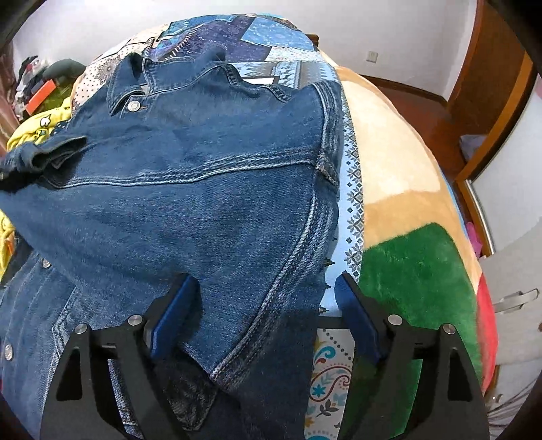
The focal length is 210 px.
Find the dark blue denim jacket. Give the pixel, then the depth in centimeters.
[189, 189], 12.1 centimeters
